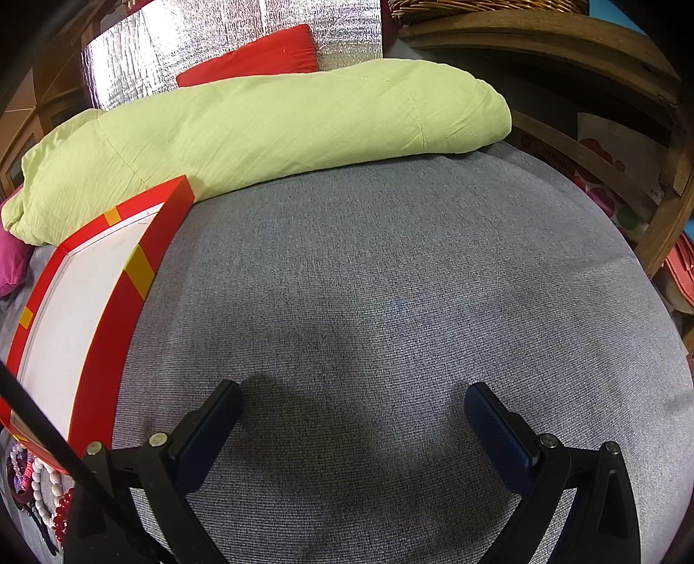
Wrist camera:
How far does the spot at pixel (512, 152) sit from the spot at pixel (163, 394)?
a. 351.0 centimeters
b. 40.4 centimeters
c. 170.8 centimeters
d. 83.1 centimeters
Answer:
b
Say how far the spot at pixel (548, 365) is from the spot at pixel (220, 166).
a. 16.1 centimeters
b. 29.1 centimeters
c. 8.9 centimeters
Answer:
b
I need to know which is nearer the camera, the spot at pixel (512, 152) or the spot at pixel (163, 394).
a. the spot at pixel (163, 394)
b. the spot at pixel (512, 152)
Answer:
a
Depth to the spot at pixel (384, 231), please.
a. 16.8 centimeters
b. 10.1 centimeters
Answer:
a
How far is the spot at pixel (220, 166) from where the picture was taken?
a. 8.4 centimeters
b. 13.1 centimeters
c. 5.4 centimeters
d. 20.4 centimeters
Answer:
d
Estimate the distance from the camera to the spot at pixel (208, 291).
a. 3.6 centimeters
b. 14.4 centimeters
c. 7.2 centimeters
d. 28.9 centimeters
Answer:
b
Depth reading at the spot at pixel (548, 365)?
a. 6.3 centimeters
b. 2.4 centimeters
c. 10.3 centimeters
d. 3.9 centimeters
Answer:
c
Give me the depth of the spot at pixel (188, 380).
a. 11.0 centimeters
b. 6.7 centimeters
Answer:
a
